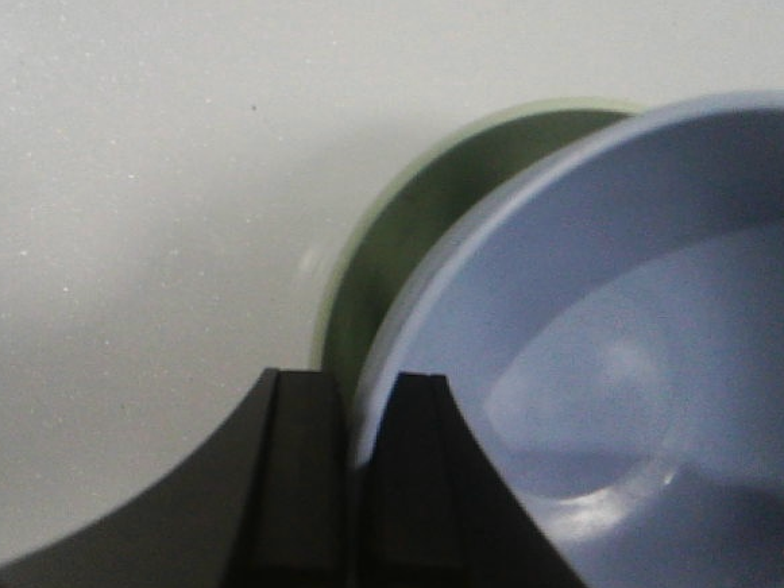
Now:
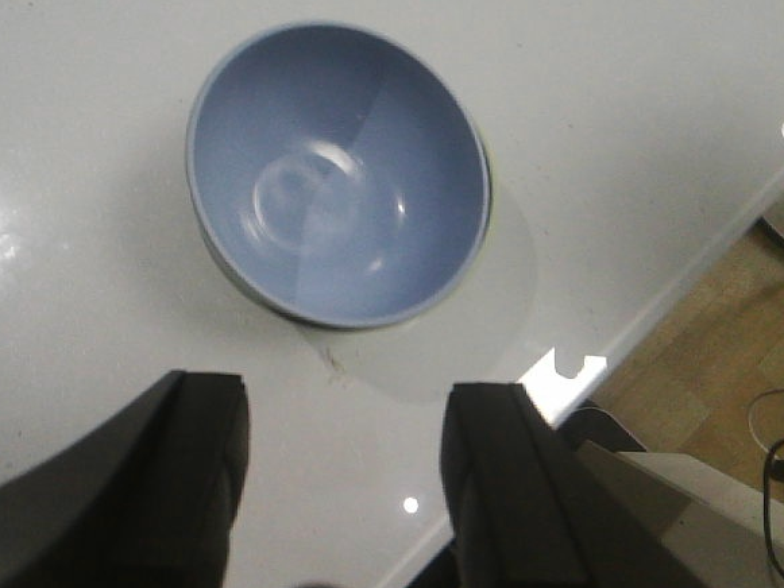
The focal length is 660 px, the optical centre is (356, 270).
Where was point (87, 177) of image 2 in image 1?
[81, 237]
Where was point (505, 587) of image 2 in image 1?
on the gripper
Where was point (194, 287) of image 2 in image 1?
hidden
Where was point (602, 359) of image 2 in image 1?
out of view
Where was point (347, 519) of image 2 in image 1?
out of view
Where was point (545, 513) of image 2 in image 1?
on the gripper
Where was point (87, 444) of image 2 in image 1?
on the gripper
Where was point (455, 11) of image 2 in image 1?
out of view
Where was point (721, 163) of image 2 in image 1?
out of view
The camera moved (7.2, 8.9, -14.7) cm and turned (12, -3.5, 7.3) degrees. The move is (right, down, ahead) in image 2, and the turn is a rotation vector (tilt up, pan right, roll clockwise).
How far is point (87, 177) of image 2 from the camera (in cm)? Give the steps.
In image 1: (81, 237)
Lens distortion: small
Corrected for the turn = (81, 237) rotated by (-12, 3.5, -7.3) degrees = (130, 408)
Shift in y = 408 - 177 = 231 px
Pixels from centre = 408 - 270 = 138 px
Depth = (focal length * move down - pixels from centre * move ahead) / shift = (660 * 8.9 - 138 * (-14.7)) / 231 = (5874 - (-2028.6)) / 231 = 7902.6 / 231 = 34.2 cm
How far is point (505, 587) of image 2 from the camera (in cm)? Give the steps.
In image 1: it moves with the camera, so can't triangulate
Depth by eye ≈ 7.5 cm
